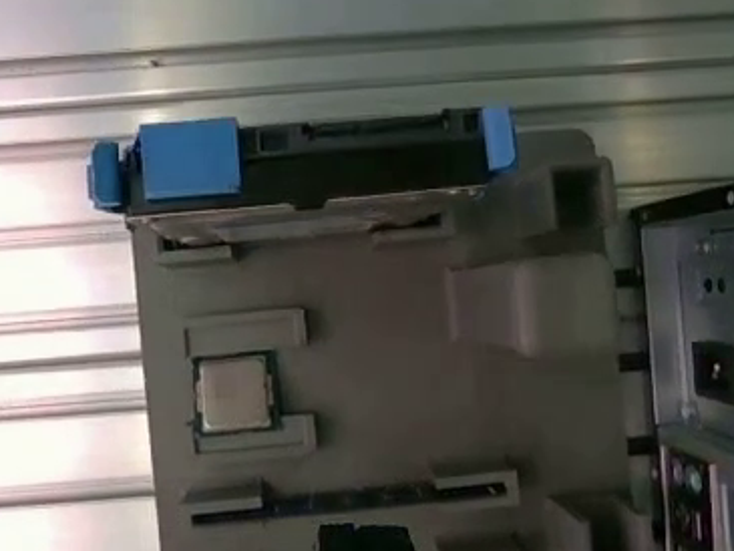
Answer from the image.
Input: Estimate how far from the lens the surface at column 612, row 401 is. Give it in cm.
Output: 37.9 centimetres
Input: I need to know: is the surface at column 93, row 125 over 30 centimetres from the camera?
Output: yes
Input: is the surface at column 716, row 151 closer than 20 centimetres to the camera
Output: no
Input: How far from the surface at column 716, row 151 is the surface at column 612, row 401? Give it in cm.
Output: 13.0 centimetres
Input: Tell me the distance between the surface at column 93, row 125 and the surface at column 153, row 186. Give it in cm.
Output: 17.6 centimetres
